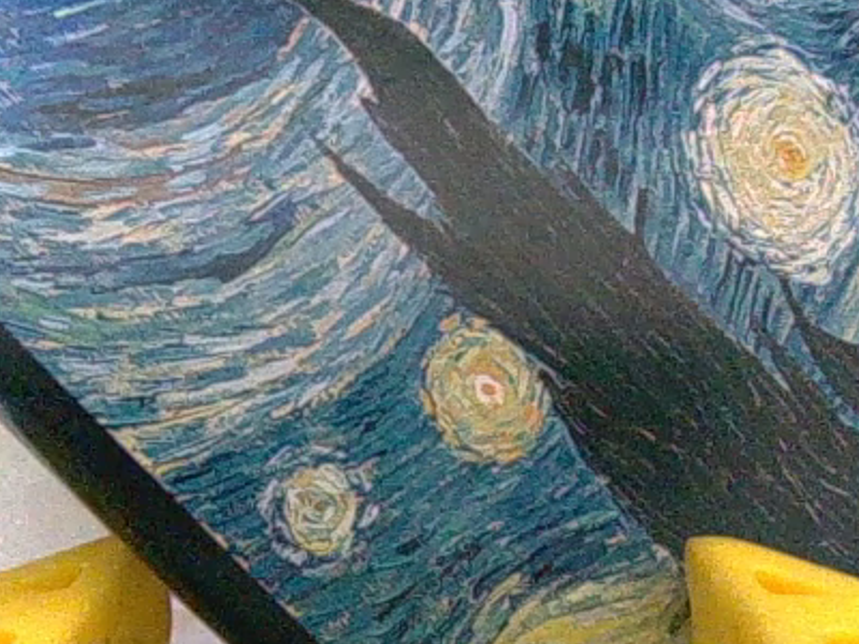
Q1. Is the painted lid seen at (595, 183) on the left or right of the gripper as seen in the photo?
A1. Right.

Q2. Hand frame: the painted lid seen at (595, 183)'s up/down offset from the tool axis? No need to be exact.
A2. 39 mm up.

Q3. What forward advance puts the fingertips level with the painted lid seen at (595, 183)? No need to be exact.
A3. 21 mm.

